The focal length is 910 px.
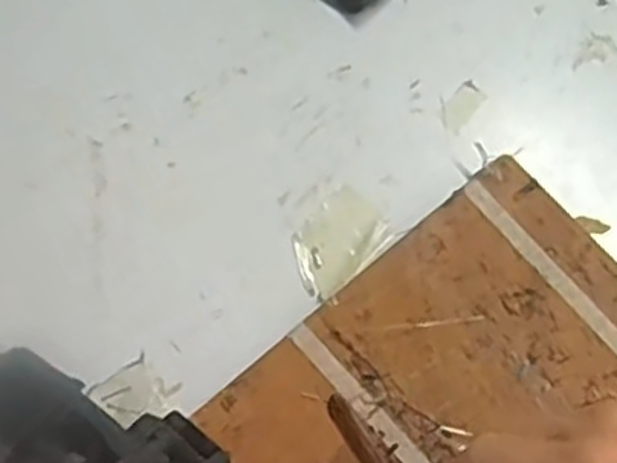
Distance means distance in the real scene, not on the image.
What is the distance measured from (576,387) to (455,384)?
0.182 ft

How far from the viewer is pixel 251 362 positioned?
43.2 centimetres

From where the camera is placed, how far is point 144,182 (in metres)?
0.472

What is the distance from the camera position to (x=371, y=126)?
0.471 meters

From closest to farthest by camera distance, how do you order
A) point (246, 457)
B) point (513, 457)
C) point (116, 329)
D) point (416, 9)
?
point (513, 457) < point (246, 457) < point (116, 329) < point (416, 9)

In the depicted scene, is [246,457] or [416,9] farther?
[416,9]

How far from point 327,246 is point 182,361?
3.46 inches

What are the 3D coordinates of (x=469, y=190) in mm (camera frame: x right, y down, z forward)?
(78, -20, 440)

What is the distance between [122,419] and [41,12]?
0.221m

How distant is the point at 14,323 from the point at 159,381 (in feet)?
0.251

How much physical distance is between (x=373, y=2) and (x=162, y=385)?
22.8 centimetres

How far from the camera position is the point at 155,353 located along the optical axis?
43.9 cm

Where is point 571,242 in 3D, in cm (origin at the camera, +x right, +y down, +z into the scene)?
(12.6, 0.5, 42.5)

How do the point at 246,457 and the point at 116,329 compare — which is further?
the point at 116,329

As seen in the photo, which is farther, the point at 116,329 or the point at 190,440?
the point at 116,329

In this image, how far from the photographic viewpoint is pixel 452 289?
422 millimetres

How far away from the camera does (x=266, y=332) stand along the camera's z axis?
437 millimetres

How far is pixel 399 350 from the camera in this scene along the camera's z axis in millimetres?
415

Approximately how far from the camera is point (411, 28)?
1.611 ft

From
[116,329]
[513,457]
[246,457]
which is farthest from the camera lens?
[116,329]

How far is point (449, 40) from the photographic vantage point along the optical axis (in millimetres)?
485

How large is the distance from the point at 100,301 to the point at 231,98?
0.401 feet

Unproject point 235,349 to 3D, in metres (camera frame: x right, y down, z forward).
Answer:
(-0.034, 0.056, 0.436)
